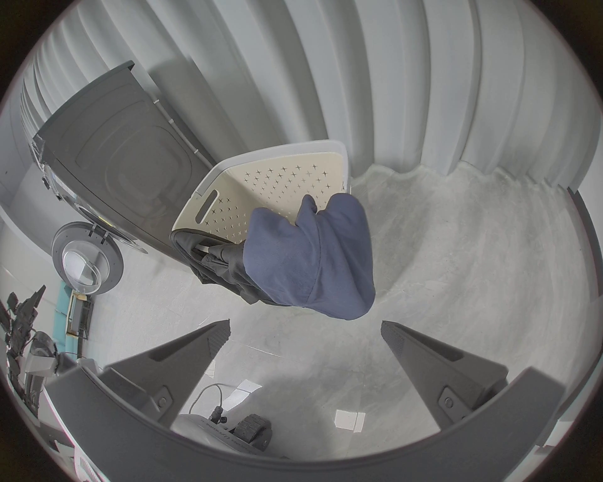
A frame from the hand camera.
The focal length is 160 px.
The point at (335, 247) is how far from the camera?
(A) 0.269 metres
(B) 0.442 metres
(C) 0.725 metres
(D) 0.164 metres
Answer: (D) 0.164 metres
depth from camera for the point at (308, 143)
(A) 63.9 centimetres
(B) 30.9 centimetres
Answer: (B) 30.9 centimetres
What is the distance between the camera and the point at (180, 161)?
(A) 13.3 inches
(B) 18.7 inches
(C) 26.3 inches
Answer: (B) 18.7 inches
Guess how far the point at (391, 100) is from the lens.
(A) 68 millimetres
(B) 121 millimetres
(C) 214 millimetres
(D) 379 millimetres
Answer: (D) 379 millimetres
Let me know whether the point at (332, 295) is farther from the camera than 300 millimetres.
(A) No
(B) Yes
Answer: (A) No
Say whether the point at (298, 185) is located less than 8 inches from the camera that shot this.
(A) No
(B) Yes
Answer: (A) No
